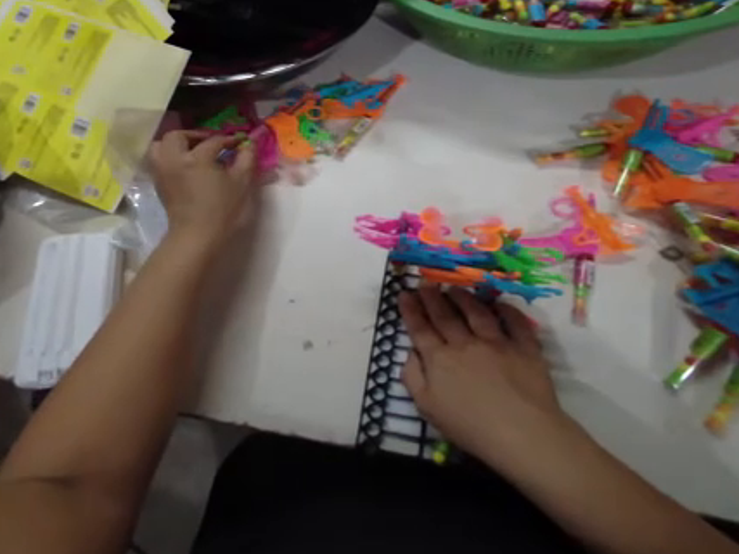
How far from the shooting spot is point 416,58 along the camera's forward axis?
512 millimetres

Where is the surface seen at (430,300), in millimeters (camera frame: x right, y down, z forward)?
(43, 18, 437)

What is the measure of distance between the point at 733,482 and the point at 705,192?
0.237 meters

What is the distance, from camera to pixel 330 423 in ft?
1.413

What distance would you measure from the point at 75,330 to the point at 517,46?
447 millimetres

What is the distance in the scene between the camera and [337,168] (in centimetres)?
48.6

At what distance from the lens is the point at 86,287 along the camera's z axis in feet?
1.403

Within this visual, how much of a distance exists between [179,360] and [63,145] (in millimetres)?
276

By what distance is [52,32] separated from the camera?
427 mm

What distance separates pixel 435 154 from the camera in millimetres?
488

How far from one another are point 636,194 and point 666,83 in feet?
0.536

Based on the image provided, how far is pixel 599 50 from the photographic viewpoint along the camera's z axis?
1.344 ft

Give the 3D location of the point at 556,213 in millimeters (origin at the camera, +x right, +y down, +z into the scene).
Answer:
(150, -70, 474)

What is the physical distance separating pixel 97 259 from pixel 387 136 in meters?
0.288

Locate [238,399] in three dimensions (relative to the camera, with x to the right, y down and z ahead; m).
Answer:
(-0.096, 0.111, 0.438)

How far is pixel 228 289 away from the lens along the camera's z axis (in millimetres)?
459

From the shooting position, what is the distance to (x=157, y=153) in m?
0.395
